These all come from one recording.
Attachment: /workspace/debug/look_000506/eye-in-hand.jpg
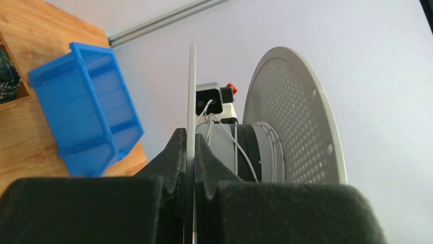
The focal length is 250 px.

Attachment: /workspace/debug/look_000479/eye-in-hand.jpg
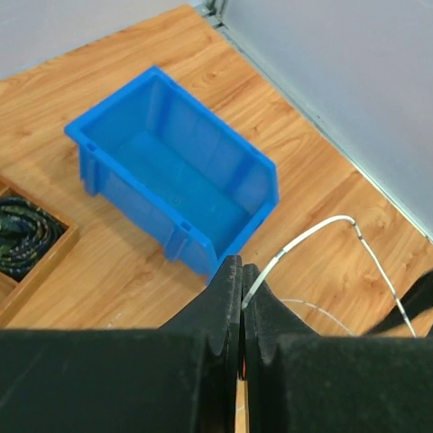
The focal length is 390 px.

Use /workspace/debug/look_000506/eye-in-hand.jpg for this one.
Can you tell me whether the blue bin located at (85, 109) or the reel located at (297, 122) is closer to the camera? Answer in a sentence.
The reel is closer.

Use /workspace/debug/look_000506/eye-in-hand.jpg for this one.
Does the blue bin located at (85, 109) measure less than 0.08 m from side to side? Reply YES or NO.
NO

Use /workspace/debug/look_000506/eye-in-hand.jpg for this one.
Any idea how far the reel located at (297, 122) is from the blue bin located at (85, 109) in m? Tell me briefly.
Around 0.383 m.

